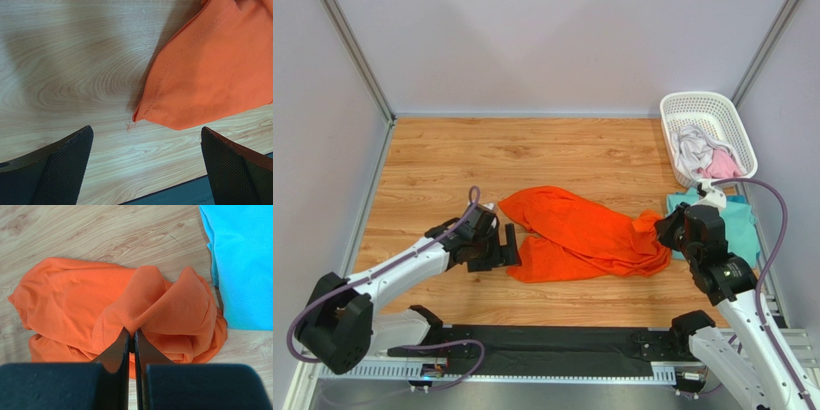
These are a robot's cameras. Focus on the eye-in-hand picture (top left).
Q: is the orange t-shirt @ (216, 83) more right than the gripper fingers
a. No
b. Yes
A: b. Yes
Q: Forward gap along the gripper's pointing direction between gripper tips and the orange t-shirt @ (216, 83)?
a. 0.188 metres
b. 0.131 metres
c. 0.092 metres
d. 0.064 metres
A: d. 0.064 metres
